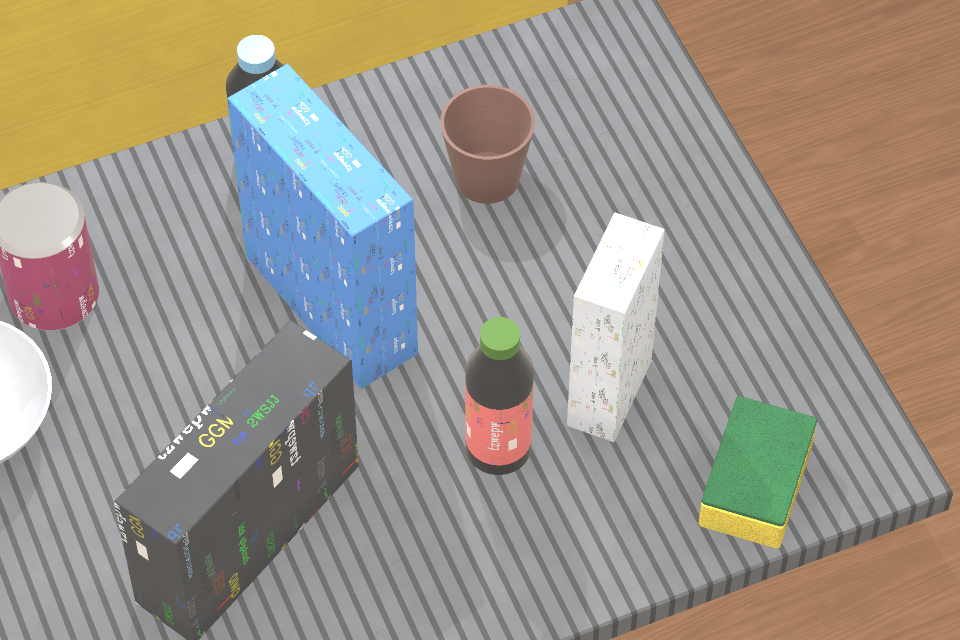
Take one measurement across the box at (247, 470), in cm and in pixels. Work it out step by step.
Actual size ≈ 24.4 cm
Opposite edges: (134, 594), (350, 360)
Size in the image = √((350 - 134)² + (594 - 360)²) = 318 px
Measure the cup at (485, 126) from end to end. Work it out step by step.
Actual size ≈ 9.6 cm
Opposite edges: (466, 197), (497, 86)
Size in the image = √((497 - 466)² + (197 - 86)²) = 115 px
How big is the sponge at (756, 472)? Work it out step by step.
Actual size ≈ 10.7 cm
Opposite edges: (736, 536), (777, 407)
Size in the image = √((777 - 736)² + (536 - 407)²) = 135 px
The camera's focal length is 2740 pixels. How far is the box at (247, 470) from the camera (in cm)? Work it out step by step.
Distance from the camera = focal length · actual size / size in the image = 2740 · 24.4 / 318 = 210.2 cm
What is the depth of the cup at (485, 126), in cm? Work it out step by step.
Distance from the camera = focal length · actual size / size in the image = 2740 · 9.6 / 115 = 228.7 cm
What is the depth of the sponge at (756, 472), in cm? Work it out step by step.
Distance from the camera = focal length · actual size / size in the image = 2740 · 10.7 / 135 = 217.2 cm
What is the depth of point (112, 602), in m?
2.08
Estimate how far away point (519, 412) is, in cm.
207.9
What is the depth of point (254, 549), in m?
2.06
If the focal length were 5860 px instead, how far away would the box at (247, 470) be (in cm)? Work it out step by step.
Distance from the camera = focal length · actual size / size in the image = 5860 · 24.4 / 318 = 449.6 cm
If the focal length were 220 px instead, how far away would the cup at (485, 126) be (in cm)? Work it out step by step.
Distance from the camera = focal length · actual size / size in the image = 220 · 9.6 / 115 = 18.4 cm
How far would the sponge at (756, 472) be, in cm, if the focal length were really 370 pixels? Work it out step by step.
Distance from the camera = focal length · actual size / size in the image = 370 · 10.7 / 135 = 29.3 cm
